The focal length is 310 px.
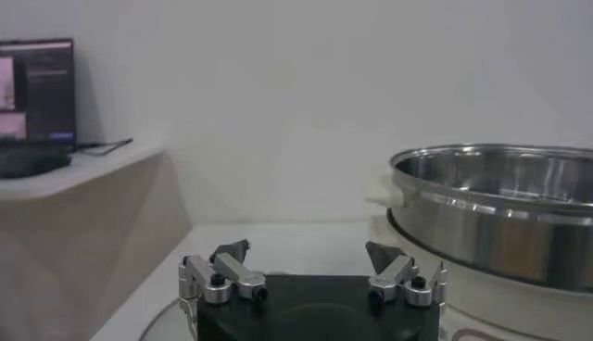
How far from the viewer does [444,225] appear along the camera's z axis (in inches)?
12.30

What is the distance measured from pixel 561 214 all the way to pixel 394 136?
472mm

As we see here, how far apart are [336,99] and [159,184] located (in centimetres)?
50.5

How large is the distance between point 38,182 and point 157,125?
1.092ft

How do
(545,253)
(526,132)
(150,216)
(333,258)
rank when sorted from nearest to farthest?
(545,253), (333,258), (526,132), (150,216)

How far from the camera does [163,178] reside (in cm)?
79.4

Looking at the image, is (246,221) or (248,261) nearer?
(248,261)

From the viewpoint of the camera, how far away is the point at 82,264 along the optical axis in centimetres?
88.1

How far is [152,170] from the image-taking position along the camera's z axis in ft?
2.603

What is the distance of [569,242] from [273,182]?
1.925ft

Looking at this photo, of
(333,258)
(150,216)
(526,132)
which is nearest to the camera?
(333,258)

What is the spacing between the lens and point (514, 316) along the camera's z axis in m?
0.288

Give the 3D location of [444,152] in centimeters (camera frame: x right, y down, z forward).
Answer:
(22.5, -3.0, 46.6)

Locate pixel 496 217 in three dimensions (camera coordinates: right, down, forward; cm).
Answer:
(18.2, 4.2, 27.8)

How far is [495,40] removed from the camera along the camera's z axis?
0.651 meters

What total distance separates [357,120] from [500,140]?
0.325 m

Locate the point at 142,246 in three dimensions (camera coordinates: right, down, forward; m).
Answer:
(-0.434, 0.206, 0.844)

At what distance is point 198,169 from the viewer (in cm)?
77.9

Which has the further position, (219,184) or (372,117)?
(219,184)

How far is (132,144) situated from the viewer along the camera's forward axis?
0.759 meters

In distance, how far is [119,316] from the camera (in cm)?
49.2

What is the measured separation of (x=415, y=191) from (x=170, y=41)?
665 mm

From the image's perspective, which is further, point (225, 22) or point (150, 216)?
point (150, 216)
